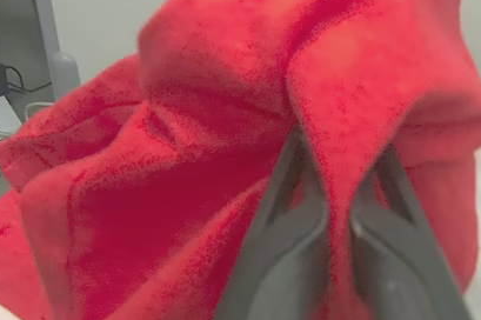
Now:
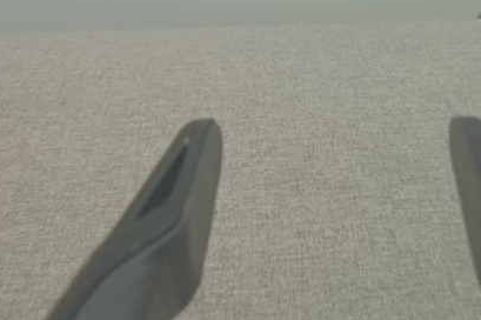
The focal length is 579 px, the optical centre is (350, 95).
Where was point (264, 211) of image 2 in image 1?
out of view
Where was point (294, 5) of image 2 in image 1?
out of view
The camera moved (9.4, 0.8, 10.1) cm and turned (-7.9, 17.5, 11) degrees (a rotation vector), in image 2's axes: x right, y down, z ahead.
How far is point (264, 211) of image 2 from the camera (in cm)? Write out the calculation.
In image 1: out of view, so can't triangulate
Estimated depth ≈ 22.7 cm
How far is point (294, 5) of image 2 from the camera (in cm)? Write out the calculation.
In image 1: out of view, so can't triangulate
Estimated depth ≈ 67.4 cm
